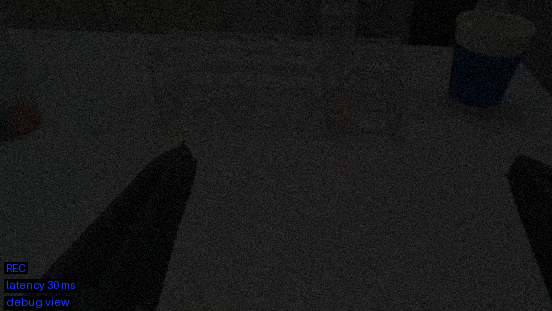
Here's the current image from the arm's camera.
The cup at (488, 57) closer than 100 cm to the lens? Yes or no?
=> Yes
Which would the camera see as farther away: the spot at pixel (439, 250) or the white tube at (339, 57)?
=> The white tube at (339, 57)
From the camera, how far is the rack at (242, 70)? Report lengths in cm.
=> About 39.3 cm
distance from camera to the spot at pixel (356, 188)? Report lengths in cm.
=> About 34.8 cm
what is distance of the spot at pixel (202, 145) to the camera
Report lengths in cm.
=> About 40.6 cm
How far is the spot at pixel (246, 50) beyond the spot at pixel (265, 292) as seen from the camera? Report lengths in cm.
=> About 15.7 cm
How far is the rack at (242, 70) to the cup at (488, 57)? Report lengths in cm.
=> About 24.3 cm
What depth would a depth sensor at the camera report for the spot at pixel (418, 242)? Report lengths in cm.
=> About 29.6 cm
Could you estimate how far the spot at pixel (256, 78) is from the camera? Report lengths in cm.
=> About 39.5 cm
